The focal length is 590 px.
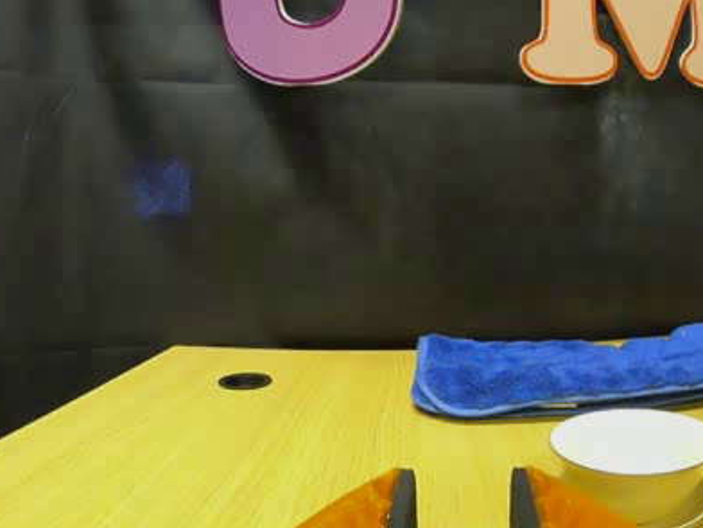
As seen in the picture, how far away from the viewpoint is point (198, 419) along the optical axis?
0.448 metres

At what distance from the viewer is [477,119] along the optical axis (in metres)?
0.591

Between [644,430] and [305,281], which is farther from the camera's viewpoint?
[305,281]

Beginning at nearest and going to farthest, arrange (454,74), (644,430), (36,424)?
(644,430) → (36,424) → (454,74)

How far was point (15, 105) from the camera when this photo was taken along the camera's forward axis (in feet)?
1.966

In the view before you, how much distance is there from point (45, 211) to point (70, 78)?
186 millimetres

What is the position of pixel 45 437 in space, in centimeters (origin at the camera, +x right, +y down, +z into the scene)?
(-23.6, 14.8, 37.2)

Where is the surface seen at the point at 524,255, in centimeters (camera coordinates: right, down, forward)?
(19.5, -0.9, 62.7)

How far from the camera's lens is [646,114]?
0.561 meters

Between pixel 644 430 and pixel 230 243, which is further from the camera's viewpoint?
pixel 230 243

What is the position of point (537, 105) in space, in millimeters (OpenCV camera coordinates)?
(198, -196, 576)

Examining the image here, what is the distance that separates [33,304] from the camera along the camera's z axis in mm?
631

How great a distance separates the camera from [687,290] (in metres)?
0.606

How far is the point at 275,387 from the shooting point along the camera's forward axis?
21.63 inches

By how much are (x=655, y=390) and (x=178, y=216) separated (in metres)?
0.553

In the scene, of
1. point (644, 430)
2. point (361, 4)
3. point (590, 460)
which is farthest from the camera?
point (361, 4)

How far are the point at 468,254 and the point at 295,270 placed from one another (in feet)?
0.669

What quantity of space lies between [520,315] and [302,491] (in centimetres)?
40.9

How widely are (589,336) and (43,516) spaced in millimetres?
599

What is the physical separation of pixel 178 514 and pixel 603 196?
0.549 meters

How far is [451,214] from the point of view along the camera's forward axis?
626mm

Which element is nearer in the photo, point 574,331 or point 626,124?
point 626,124

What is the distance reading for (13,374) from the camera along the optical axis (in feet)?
2.042
